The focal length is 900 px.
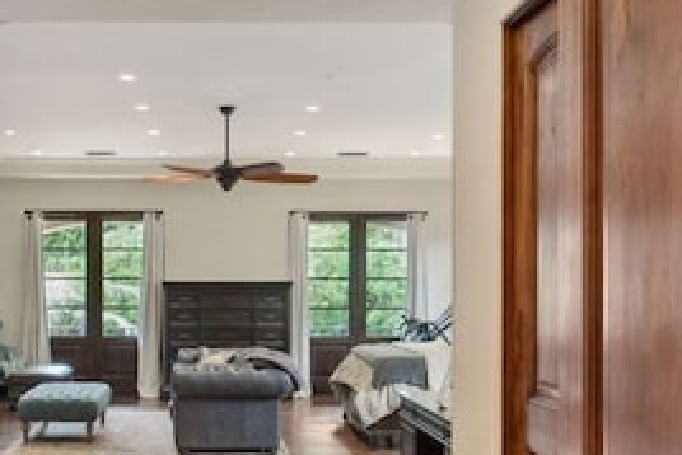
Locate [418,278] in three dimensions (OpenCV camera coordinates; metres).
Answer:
(0.94, 0.66, 11.56)

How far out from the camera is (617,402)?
152 centimetres

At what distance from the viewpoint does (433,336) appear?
999 cm

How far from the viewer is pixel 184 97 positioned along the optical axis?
7478mm

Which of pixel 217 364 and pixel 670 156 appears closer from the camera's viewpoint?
pixel 670 156

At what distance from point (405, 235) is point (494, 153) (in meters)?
8.36

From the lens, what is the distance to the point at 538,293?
3150 millimetres

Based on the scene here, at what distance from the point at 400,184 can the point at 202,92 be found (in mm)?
4794

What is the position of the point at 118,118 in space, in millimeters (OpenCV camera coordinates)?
(-2090, -1019, 8300)

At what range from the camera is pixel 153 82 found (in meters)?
6.89

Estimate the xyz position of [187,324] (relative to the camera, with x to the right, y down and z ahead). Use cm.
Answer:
(-193, 121, 1105)

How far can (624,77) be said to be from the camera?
154cm

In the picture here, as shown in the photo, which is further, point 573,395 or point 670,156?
point 573,395

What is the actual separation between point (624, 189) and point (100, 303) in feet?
33.6

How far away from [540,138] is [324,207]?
27.8 feet

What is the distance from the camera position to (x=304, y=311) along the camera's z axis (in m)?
11.3

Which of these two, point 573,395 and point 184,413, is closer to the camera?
point 573,395

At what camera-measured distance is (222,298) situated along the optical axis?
11.2m

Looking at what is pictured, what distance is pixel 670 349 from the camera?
1359 millimetres

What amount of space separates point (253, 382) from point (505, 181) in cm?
408

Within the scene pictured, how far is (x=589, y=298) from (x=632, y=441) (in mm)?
254

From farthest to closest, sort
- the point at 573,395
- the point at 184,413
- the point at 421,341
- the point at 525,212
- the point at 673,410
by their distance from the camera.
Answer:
1. the point at 421,341
2. the point at 184,413
3. the point at 525,212
4. the point at 573,395
5. the point at 673,410

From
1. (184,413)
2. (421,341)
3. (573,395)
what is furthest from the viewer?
(421,341)
